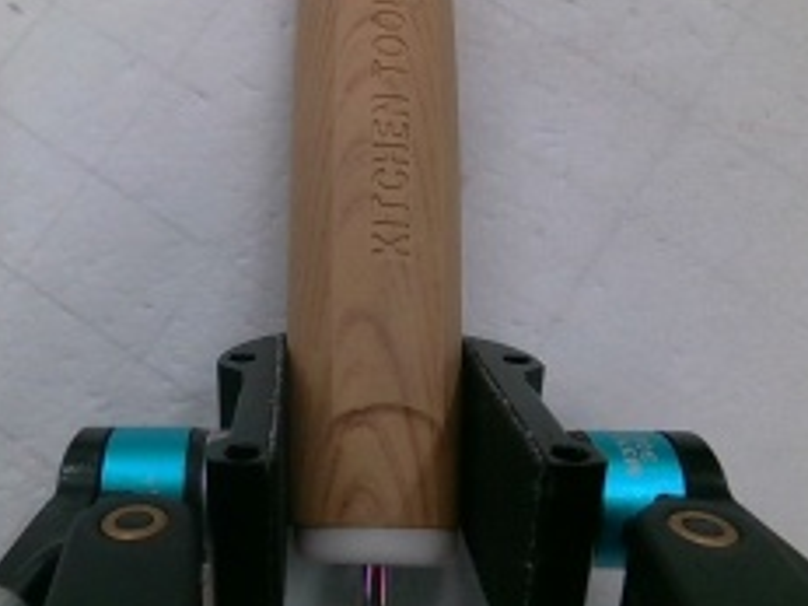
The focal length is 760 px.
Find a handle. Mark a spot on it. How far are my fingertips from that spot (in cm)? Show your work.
Where the fingertips would meet: at (366, 421), depth ≈ 11.4 cm
Handle: at (376, 162), depth ≈ 8.7 cm
Forward = object depth − fingertip depth = 8.7 − 11.4 = -2.7 cm
Right of the fingertips ≈ -0.1 cm
Down from the fingertips ≈ -3.1 cm
Distance = √(forward² + right² + down²) = √((-2.7)² + (-0.1)² + (-3.1)²) = 4.1 cm
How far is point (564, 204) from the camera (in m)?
0.12
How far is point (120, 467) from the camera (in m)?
0.08
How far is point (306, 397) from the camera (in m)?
0.09
